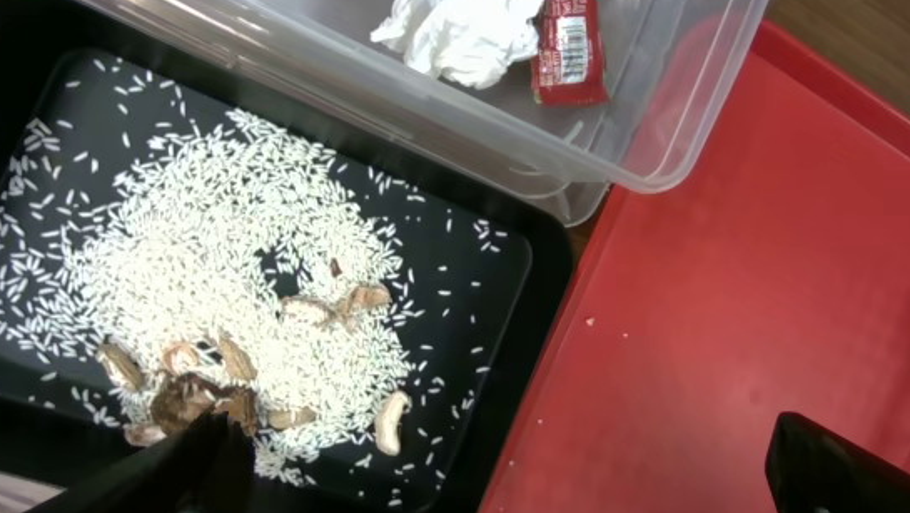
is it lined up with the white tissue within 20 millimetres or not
No

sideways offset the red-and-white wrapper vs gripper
31 millimetres to the right

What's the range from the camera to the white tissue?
260 millimetres

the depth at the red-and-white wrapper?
280 millimetres

